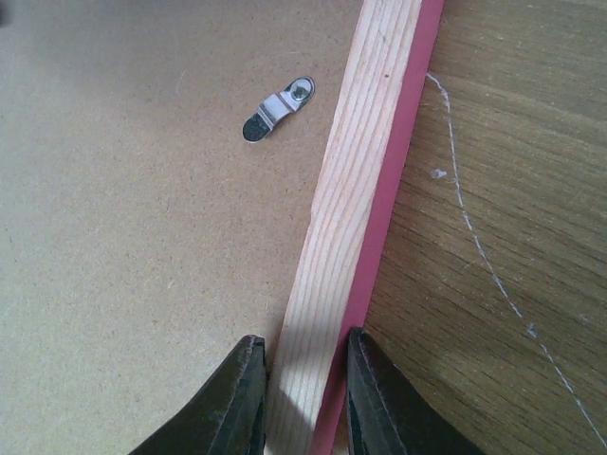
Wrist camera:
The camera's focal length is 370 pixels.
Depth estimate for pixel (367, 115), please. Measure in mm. Around 84 mm.
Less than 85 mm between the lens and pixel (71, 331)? no
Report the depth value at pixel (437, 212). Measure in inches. 3.7 in.
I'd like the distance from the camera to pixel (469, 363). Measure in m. I'd estimate 0.088 m.
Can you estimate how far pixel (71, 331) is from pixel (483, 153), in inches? approx 6.2 in
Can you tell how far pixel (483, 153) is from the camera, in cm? The camera is 9.1 cm from pixel (483, 153).
